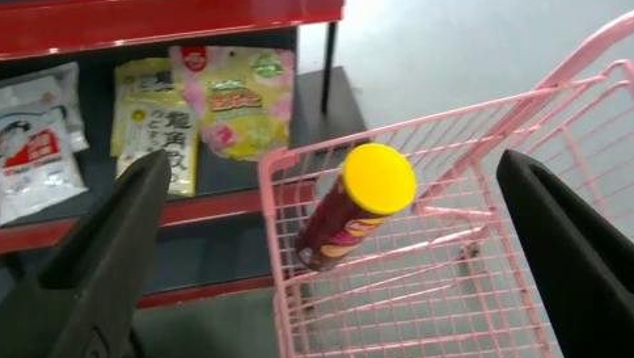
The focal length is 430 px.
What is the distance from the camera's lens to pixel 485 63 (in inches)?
60.71

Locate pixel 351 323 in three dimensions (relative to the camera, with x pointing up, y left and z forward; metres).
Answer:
(-0.369, -0.086, 1.100)

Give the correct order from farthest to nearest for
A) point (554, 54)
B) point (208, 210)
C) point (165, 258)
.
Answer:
point (554, 54)
point (165, 258)
point (208, 210)

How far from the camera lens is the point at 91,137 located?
71.3 centimetres

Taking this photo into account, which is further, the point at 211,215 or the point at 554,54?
the point at 554,54

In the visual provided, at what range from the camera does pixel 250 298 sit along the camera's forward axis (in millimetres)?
1116

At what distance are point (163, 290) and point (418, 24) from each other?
4.170ft

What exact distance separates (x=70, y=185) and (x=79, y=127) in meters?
0.102

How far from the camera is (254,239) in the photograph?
1042mm

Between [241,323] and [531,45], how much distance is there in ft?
4.522

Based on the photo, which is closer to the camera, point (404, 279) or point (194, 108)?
point (194, 108)

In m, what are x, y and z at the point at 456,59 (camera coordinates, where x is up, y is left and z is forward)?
(0.422, -0.490, 1.545)

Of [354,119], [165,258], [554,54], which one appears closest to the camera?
[165,258]

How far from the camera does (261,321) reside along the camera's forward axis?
3.602 feet

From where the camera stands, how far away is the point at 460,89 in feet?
4.894

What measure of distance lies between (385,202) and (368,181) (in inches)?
0.89

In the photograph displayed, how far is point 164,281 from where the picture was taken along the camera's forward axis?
1.006 m

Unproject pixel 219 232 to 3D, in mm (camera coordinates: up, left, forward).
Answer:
(-133, 243, 1045)

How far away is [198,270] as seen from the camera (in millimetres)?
1015

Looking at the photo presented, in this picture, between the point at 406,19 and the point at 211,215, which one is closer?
the point at 211,215

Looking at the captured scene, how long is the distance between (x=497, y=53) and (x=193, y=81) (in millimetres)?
1305

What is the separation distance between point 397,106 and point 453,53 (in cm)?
31.7

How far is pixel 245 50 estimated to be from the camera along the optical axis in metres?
0.573
